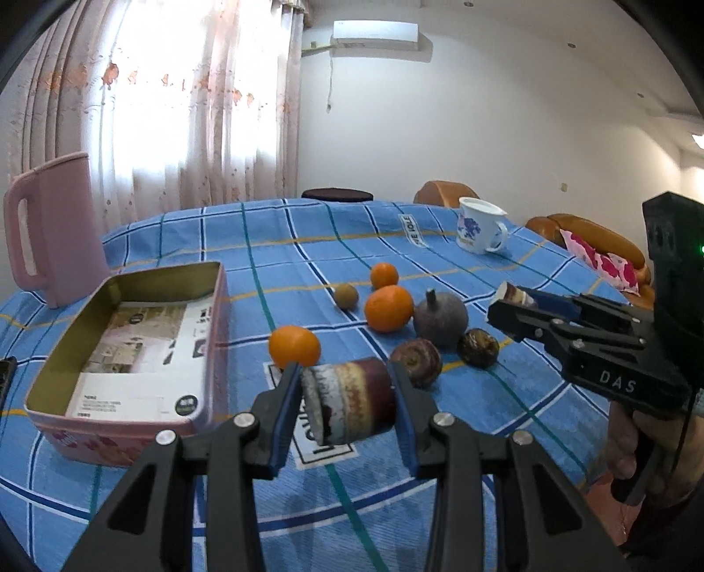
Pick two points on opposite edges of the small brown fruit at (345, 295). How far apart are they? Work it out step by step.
Real size ≈ 3.0 cm
Endpoints: (345, 283), (345, 312)
Size in pixels = 312 - 283 = 29 px
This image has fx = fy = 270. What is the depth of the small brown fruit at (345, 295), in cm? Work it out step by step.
Depth = focal length * real size / size in pixels = 270 * 3.0 / 29 = 27.9 cm
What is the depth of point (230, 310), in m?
0.263
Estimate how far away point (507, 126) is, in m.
1.856
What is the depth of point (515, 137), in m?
1.885
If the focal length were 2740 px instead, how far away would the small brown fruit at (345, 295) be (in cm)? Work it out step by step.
Depth = focal length * real size / size in pixels = 2740 * 3.0 / 29 = 283.4 cm
